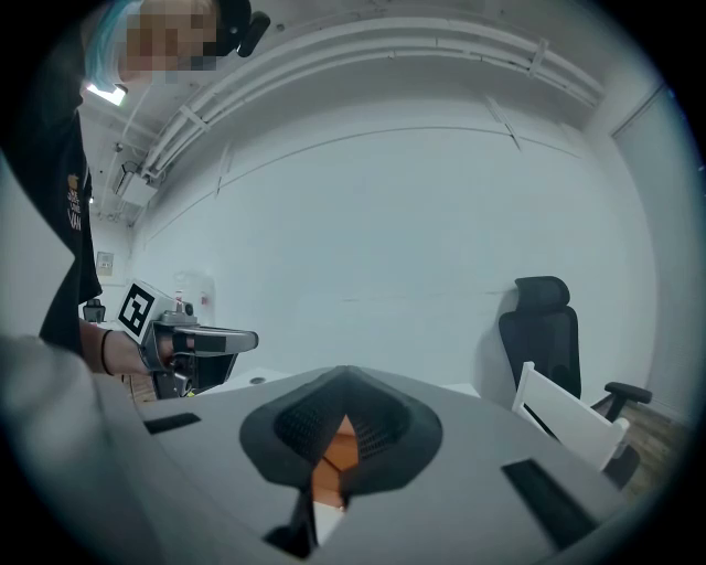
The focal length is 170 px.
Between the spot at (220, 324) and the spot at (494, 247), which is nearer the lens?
The spot at (494, 247).
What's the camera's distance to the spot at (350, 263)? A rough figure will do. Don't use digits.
Eighty-eight centimetres.
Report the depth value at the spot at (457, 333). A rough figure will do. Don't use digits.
Seventy-three centimetres.
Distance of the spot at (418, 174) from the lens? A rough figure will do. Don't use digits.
Eighty-one centimetres.
